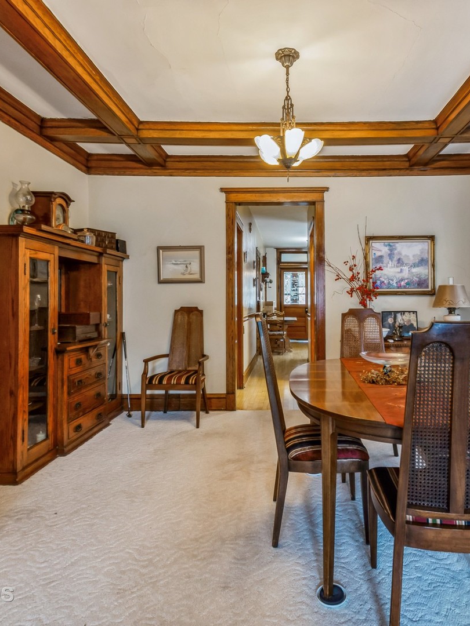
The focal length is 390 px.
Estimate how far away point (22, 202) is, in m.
2.65
